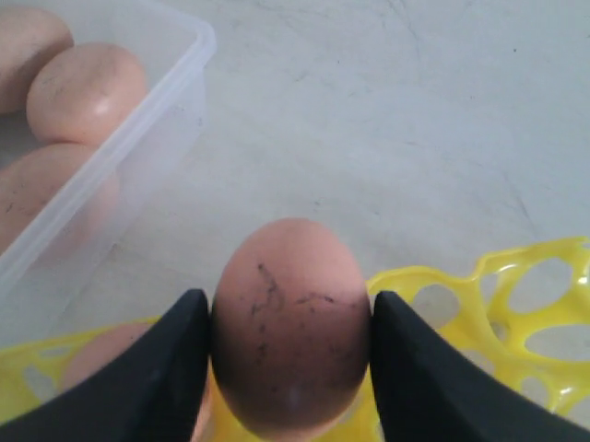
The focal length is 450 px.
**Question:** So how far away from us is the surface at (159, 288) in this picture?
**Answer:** 20 centimeters

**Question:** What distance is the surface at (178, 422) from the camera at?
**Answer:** 9 centimeters

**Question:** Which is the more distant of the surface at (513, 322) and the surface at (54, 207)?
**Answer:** the surface at (513, 322)

